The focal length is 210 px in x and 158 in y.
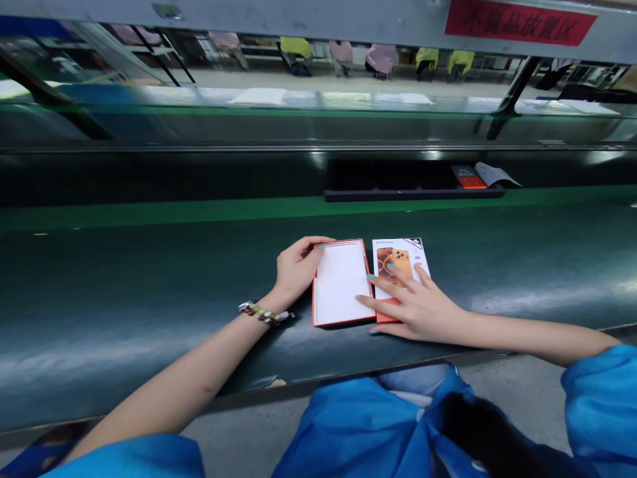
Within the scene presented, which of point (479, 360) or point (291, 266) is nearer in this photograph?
point (291, 266)

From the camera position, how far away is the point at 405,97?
105.5 centimetres

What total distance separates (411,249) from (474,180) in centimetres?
39.6

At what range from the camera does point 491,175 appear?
0.490 metres

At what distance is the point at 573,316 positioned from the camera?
23.1cm

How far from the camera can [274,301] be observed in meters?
0.340

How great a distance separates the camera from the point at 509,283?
11.66 inches

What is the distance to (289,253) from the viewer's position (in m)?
0.363

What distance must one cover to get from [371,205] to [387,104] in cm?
99.2

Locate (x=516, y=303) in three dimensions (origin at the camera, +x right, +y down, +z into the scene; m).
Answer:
(0.336, 0.156, 0.272)

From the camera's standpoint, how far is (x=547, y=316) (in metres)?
0.246

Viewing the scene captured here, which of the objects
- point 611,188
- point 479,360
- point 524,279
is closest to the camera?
point 524,279

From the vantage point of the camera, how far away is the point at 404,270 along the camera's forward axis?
1.020ft

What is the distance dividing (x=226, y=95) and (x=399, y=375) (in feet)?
5.287

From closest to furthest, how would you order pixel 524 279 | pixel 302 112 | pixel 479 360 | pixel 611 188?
1. pixel 524 279
2. pixel 611 188
3. pixel 479 360
4. pixel 302 112

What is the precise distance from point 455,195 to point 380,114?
942mm

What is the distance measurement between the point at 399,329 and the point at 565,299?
32.9 cm

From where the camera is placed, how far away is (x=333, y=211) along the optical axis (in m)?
0.519

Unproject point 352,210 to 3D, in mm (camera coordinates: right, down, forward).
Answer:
(80, -90, 508)

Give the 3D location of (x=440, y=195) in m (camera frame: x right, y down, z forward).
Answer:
(0.299, -0.151, 0.462)

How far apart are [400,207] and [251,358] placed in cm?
45.0

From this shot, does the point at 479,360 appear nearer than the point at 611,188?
No

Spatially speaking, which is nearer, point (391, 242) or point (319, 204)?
point (391, 242)
